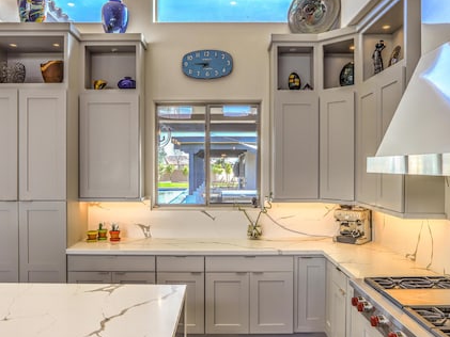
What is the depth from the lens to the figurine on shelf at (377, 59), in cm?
315.8
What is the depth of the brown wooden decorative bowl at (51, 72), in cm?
356.6
